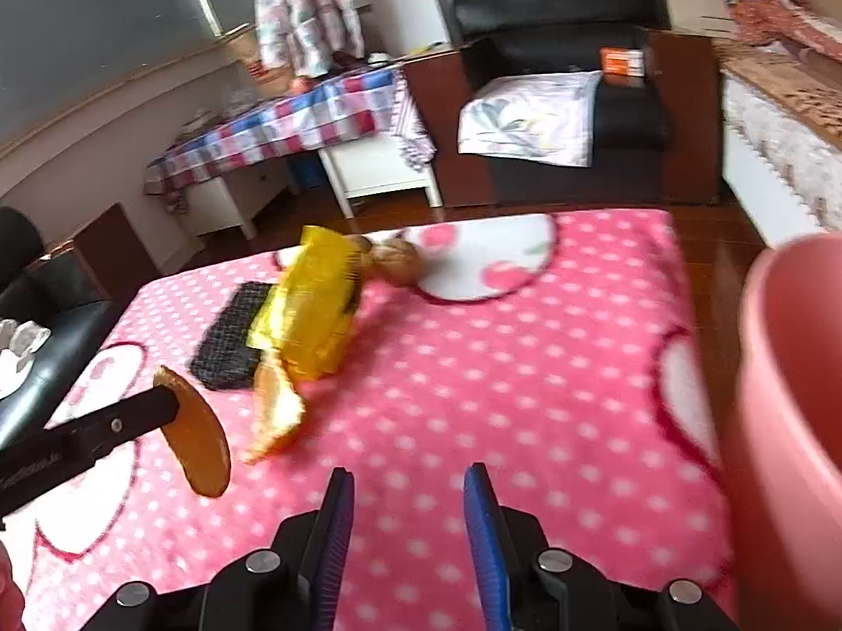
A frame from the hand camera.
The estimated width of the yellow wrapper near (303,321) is 0.054 meters.
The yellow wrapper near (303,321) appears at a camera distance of 0.255 meters.
